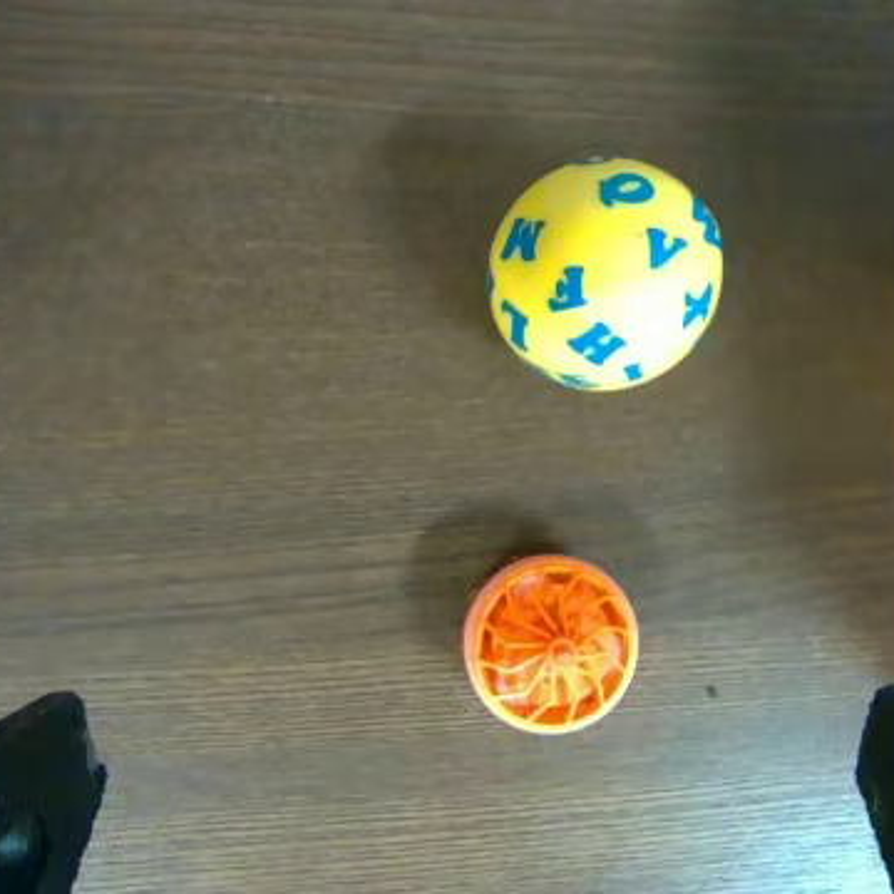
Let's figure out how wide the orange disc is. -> 50 millimetres
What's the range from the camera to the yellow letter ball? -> 204 millimetres
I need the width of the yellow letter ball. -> 62 millimetres
